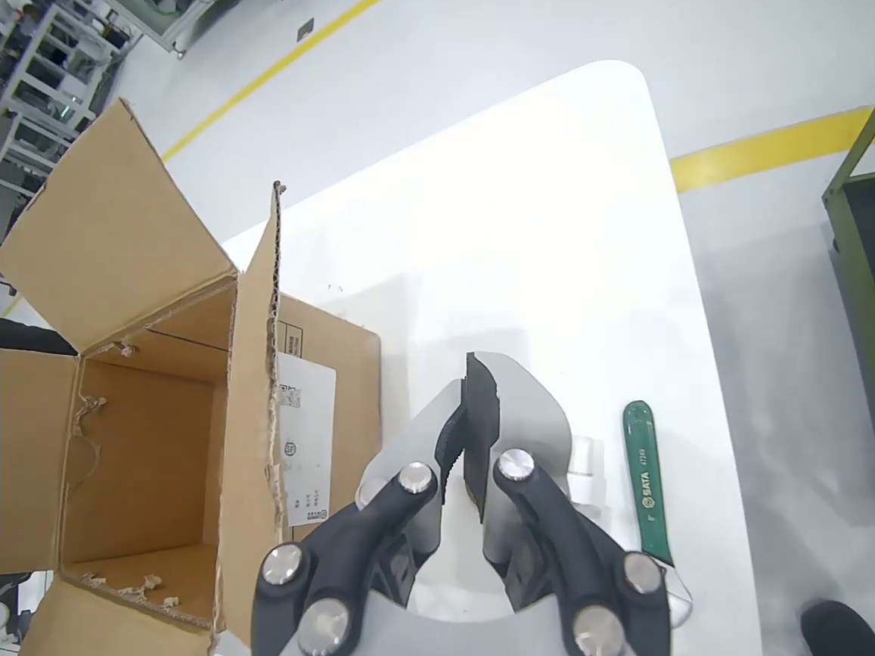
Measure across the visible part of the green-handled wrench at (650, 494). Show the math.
Actual size ≈ 15.2 cm
Edges: (631, 402), (678, 625)
Size in the image = √((678 - 631)² + (625 - 402)²) = 228 px
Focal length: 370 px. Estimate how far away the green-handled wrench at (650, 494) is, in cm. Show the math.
Distance from the camera = focal length × actual size / size in the image = 370 × 15.2 / 228 = 24.7 cm
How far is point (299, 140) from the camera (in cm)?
161.5
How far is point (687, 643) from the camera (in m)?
0.23
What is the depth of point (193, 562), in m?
0.37
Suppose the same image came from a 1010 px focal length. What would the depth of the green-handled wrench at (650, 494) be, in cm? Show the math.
Distance from the camera = focal length × actual size / size in the image = 1010 × 15.2 / 228 = 67.3 cm
